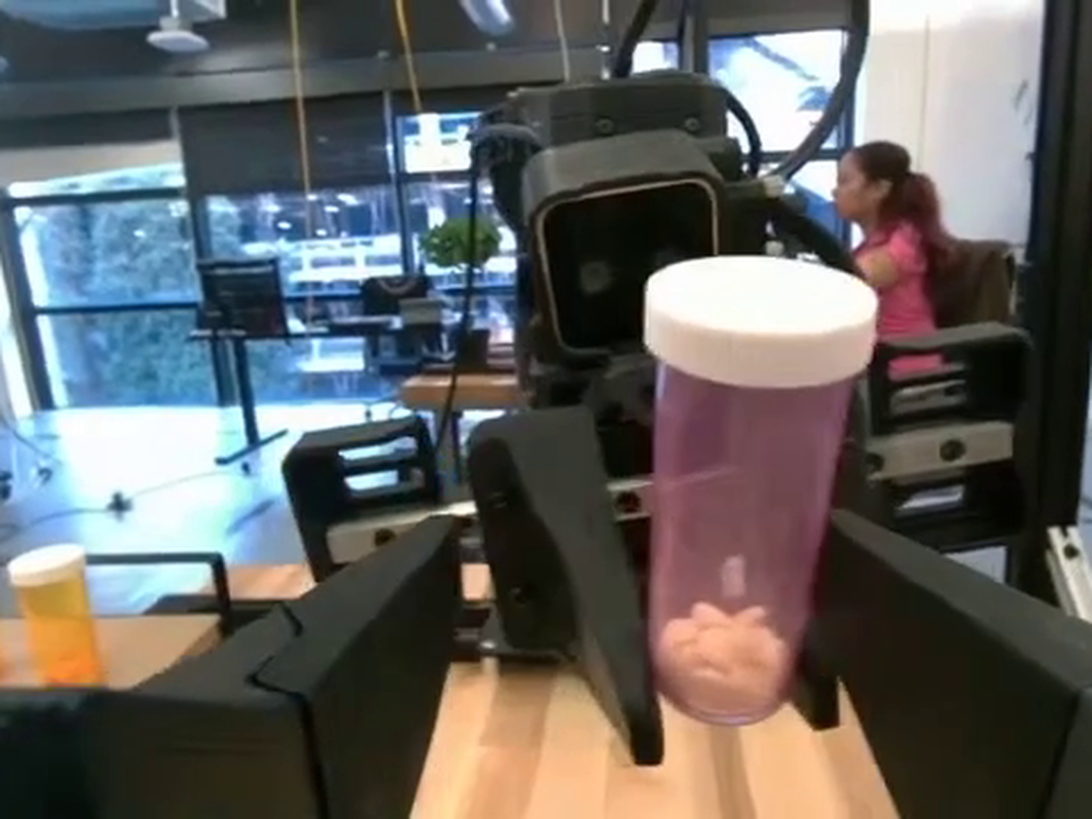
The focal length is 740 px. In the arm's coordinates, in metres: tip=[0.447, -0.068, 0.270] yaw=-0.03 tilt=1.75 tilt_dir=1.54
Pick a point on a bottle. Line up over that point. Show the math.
Bottle: pixel (742, 501)
Where the gripper would land: (635, 679)
Error right in the picture: about 0.013 m
Error up in the picture: about -0.019 m (measured in the arm's xy plane; from this camera angle, the point appears above the landing spot)
Picture right, in the arm's axes = (cos(yaw), sin(yaw)) = (cos(-0.03), sin(-0.03)) = (1.000, -0.030)
Picture up, in the arm's axes = (-sin(yaw), cos(yaw)) = (0.030, 1.000)
Move = error right * picture right + error up * picture up = 0.013 * (1.000, -0.030) + (-0.019) * (0.030, 1.000) = (0.012, -0.019) m
Goal = tip + move = (0.447, -0.068) + (0.012, -0.019) = (0.459, -0.087) m
Distance to move = sqrt(0.012^2 + (-0.019)^2) = 0.022 m
Lined up to begin with (within 0.02 m)? 0.022 >= 0.02, so no
